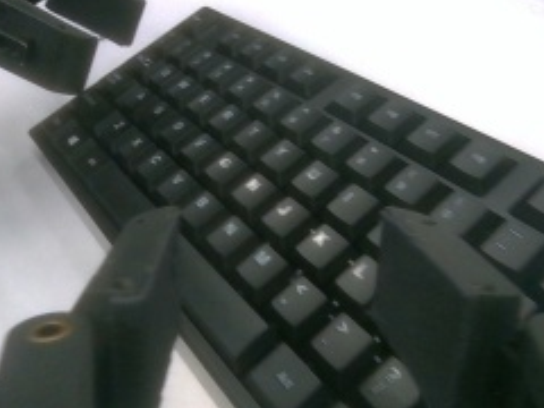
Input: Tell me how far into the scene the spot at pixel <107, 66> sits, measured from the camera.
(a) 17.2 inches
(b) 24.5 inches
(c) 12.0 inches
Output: (c) 12.0 inches
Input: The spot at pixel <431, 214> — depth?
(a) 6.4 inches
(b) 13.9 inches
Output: (a) 6.4 inches
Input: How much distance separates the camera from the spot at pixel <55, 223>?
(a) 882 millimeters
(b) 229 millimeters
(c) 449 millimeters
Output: (b) 229 millimeters
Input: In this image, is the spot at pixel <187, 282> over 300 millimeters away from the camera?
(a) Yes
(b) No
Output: (b) No
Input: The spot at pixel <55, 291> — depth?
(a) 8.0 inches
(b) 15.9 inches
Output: (a) 8.0 inches
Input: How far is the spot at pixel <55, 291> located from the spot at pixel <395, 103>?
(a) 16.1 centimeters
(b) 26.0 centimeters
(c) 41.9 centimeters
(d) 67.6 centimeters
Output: (a) 16.1 centimeters
